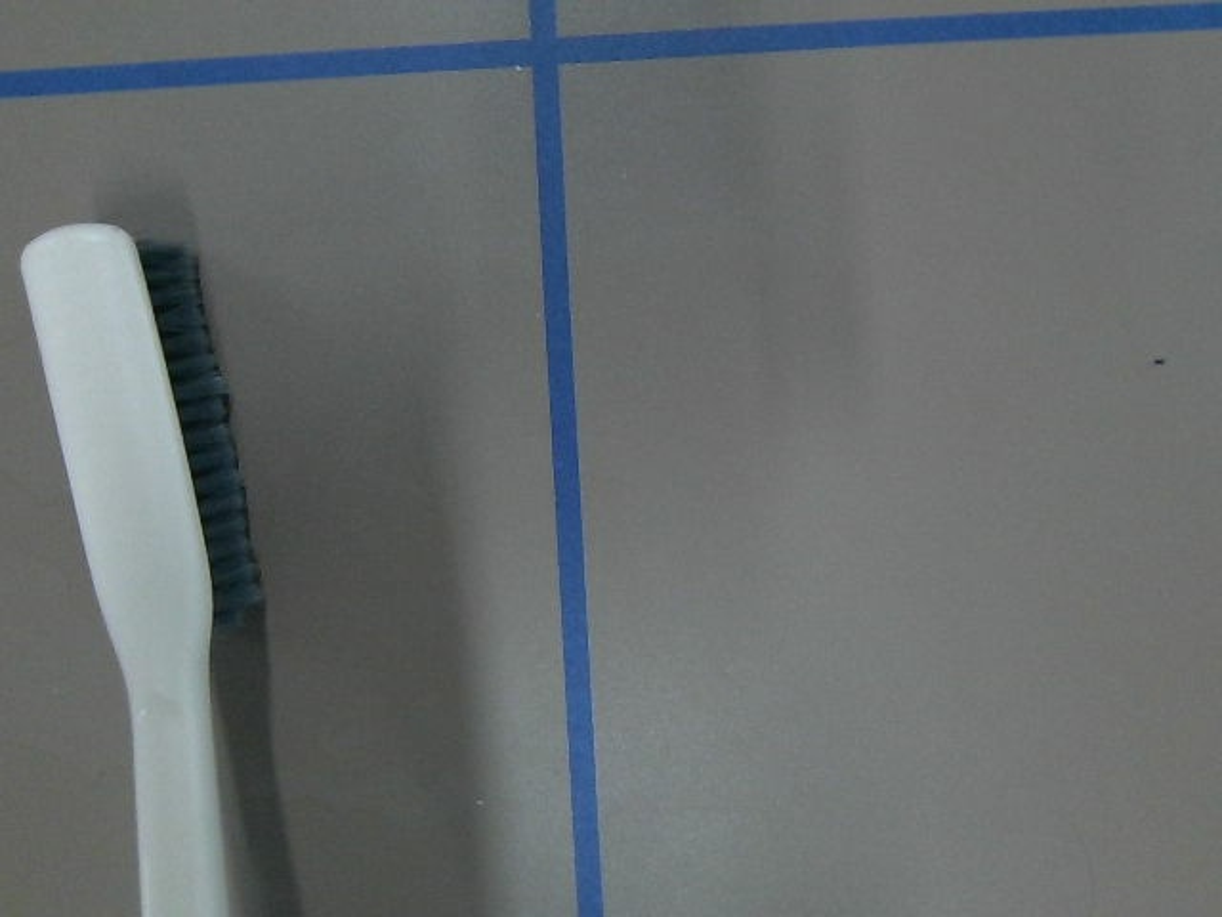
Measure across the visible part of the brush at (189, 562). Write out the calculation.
Real span ≈ 5.7 cm
Edges: (93, 581), (251, 551)
Span in the image = √((251 - 93)² + (581 - 551)²) = 161 px
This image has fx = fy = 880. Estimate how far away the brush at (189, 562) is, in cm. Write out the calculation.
Distance = focal length · real span / span in the image = 880 · 5.7 / 161 = 31.2 cm
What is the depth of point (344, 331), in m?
0.339
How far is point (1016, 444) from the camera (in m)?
0.340
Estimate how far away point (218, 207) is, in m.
0.337
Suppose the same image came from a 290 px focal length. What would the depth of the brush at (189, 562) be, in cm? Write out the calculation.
Distance = focal length · real span / span in the image = 290 · 5.7 / 161 = 10.3 cm
